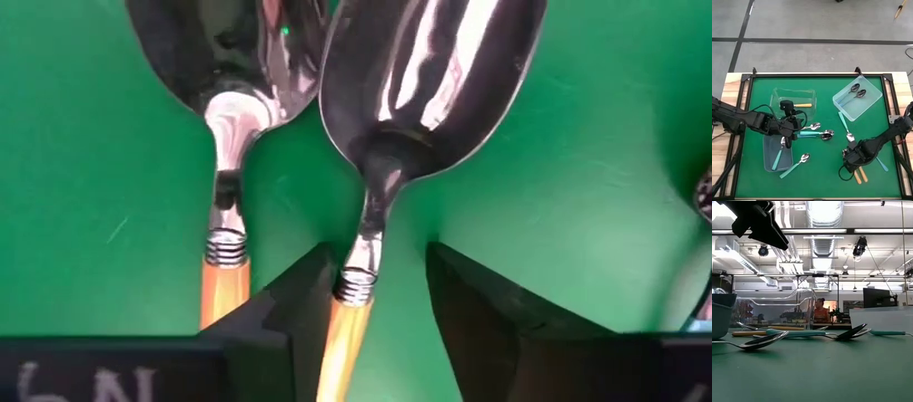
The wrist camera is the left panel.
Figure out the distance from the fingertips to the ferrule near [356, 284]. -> 1.4 centimeters
